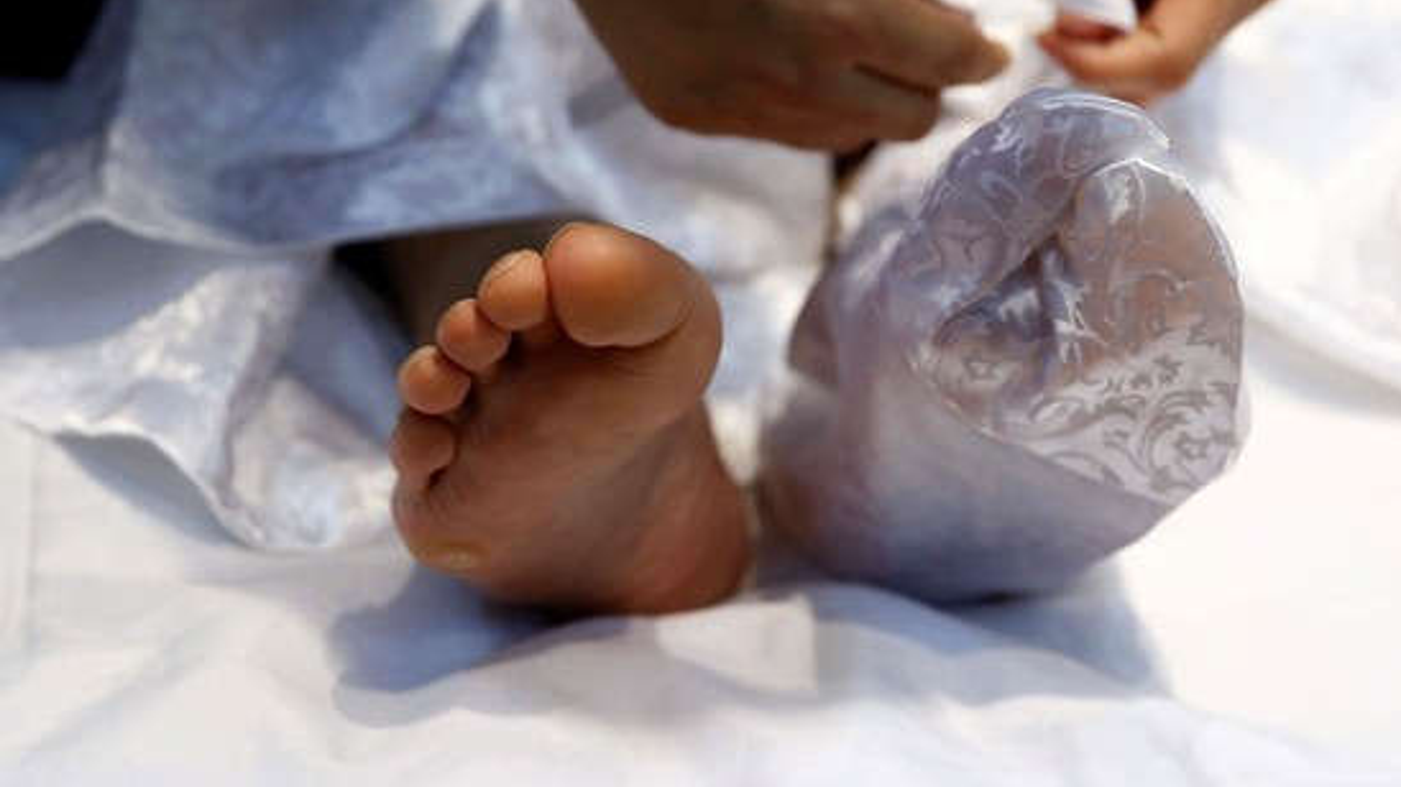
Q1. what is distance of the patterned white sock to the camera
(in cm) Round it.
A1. 100 cm

